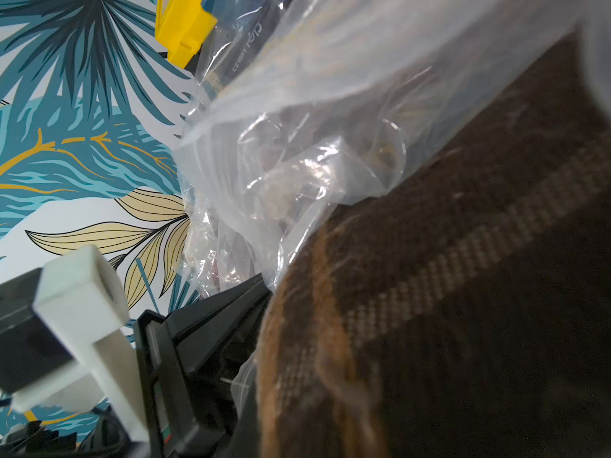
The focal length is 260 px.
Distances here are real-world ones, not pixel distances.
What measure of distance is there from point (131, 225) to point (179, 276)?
6.85 inches

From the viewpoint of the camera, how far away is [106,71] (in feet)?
1.571

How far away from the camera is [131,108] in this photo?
0.519 meters

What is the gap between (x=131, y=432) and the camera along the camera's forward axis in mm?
117

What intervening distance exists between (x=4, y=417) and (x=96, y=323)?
691mm

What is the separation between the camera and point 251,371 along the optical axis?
8.2 centimetres

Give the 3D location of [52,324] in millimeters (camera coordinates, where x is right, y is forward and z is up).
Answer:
(-91, 84, -32)

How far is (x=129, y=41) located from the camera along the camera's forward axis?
498 mm

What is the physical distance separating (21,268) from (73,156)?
0.730 ft

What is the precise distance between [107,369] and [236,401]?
0.073 meters

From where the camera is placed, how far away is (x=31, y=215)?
0.432 meters

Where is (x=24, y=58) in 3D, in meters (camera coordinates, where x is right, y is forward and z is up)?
(-0.496, 0.396, 0.281)

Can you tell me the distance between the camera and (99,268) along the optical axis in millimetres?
99

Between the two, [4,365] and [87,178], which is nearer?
[4,365]

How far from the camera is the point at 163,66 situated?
0.550 m

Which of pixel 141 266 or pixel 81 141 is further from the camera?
pixel 141 266
